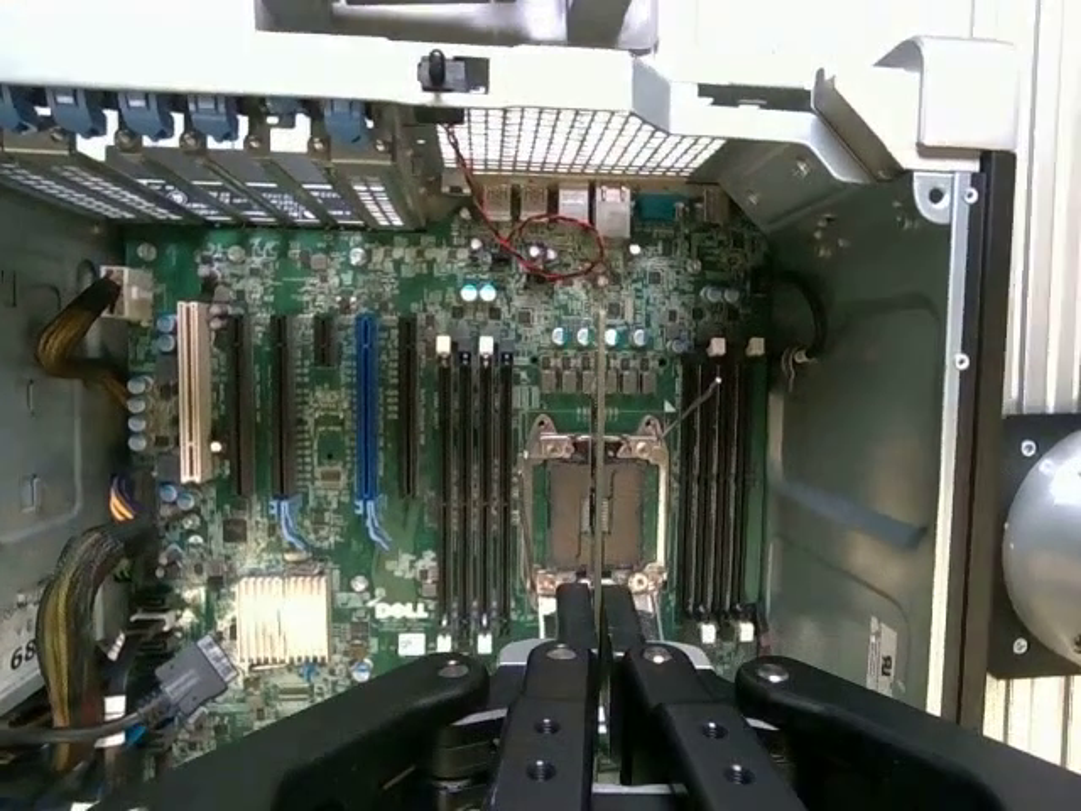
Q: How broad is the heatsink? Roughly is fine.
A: roughly 0.05 m
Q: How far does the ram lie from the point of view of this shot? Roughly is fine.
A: roughly 0.34 m
